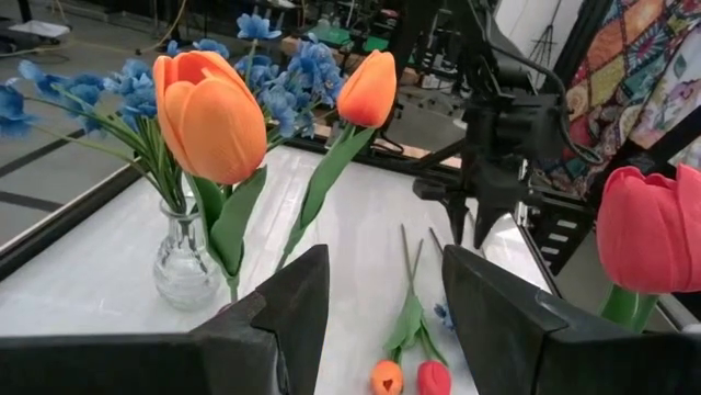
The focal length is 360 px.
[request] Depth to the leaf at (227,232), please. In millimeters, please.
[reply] Estimated at 164 millimeters.
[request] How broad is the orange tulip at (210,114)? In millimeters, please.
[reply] I'd say 31 millimeters.
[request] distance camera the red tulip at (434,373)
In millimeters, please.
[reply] About 385 millimeters from the camera.
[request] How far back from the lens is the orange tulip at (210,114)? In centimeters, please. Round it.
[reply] That's 10 centimeters.
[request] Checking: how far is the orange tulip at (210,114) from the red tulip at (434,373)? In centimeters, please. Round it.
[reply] Approximately 38 centimeters.
